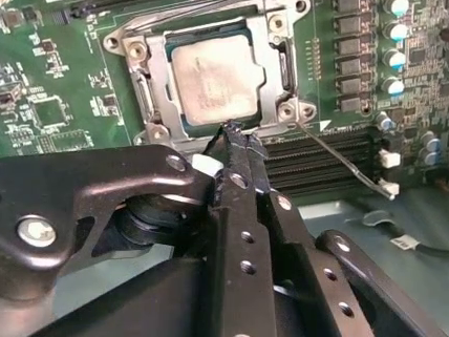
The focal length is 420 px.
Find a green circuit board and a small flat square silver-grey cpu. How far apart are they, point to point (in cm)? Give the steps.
Green circuit board: at (29, 51), depth ≈ 21.0 cm
Small flat square silver-grey cpu: at (213, 83), depth ≈ 21.1 cm
Difference in the image plane ≈ 9.5 cm
Depth difference = 21.1 - 21.0 = 0.1 cm
Straight-line distance = √(difference in the image plane² + depth difference²) = √(9.5² + 0.1²) = 9.5 cm
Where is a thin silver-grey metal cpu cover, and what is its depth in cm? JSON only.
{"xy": [163, 103], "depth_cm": 21.7}
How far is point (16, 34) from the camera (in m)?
0.21
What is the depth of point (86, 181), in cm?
8.7
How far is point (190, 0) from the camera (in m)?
0.20
